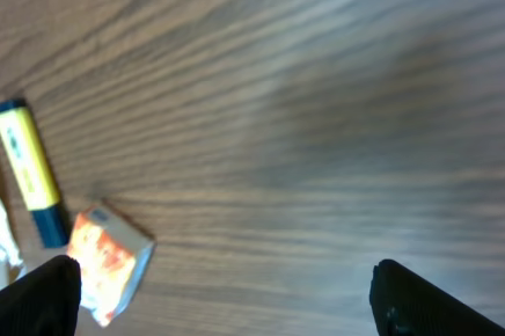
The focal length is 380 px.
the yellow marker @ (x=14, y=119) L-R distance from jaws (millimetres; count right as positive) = -153
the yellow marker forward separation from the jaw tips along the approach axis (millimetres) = 175
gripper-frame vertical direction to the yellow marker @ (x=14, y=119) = down
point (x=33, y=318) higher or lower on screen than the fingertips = lower
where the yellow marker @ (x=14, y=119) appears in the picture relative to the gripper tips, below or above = above
